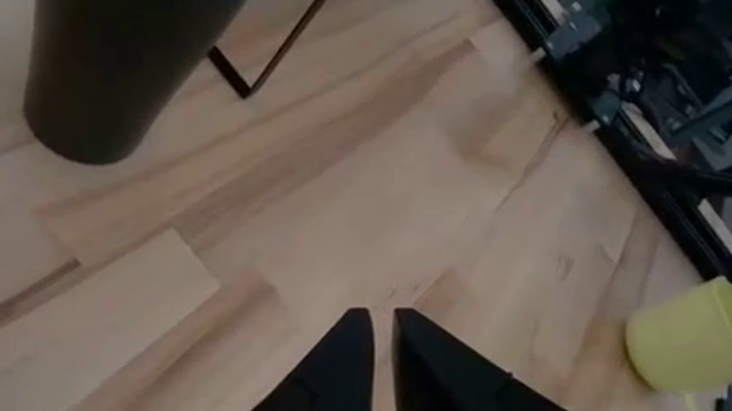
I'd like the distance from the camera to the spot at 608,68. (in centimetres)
I'd say 64.4 centimeters.

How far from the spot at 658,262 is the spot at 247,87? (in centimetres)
The distance is about 50.4 centimeters.

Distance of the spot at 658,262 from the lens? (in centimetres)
The spot at 658,262 sits about 62.6 centimeters away.

